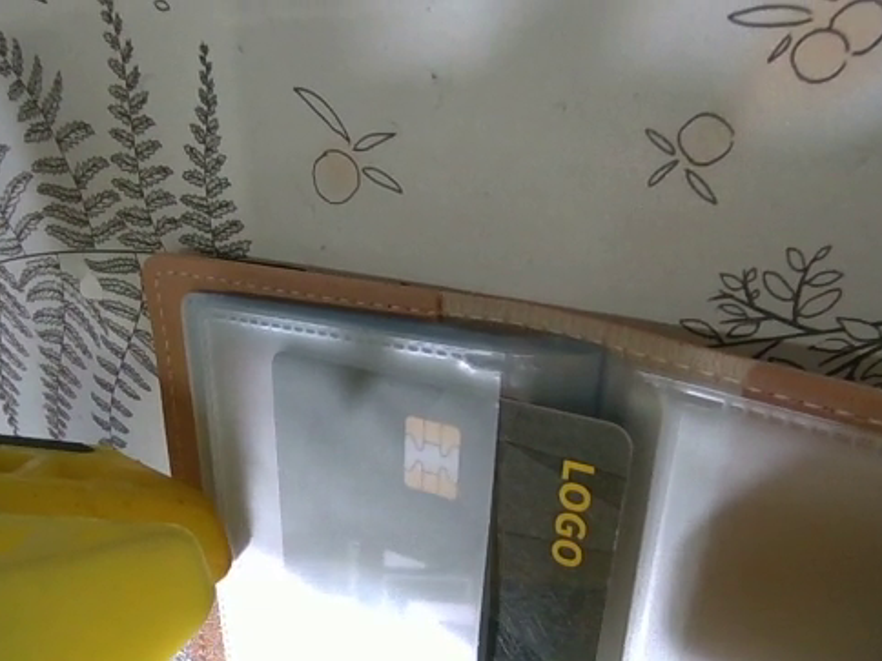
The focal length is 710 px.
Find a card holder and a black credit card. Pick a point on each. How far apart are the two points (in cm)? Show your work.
Card holder: pixel (804, 579), depth: about 8.7 cm
Black credit card: pixel (560, 463), depth: about 8.9 cm
Gap across the image: about 3.3 cm
Depth gap = 8.9 - 8.7 = 0.2 cm
Total distance = sqrt(gap across the image^2 + depth gap^2) = sqrt(3.3^2 + 0.2^2) = 3.3 cm
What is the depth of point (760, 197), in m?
0.079
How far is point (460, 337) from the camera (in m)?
0.094
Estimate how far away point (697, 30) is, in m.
0.076
